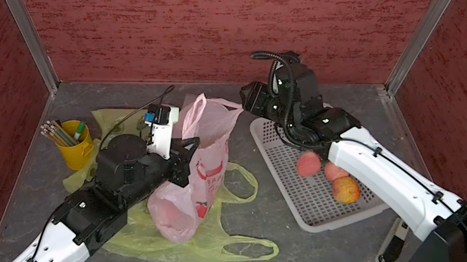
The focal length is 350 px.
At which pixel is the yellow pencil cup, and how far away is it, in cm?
(78, 155), 95.5 cm
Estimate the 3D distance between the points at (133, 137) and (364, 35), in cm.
87.2
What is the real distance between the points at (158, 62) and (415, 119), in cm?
86.4
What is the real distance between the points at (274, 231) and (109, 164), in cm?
56.1
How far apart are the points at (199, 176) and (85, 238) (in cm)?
29.4
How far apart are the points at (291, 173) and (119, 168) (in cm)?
63.0
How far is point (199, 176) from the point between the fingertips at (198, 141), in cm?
8.2
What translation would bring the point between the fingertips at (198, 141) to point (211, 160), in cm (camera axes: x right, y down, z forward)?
2.7, 4.6, 7.0
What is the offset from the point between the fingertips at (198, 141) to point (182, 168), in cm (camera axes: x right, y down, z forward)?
-2.5, 4.1, -9.7
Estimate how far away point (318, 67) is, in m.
1.201
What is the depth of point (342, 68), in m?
1.198
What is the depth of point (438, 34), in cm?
103.9
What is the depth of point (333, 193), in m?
0.948
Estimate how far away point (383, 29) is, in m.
1.094
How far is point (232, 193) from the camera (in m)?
0.950
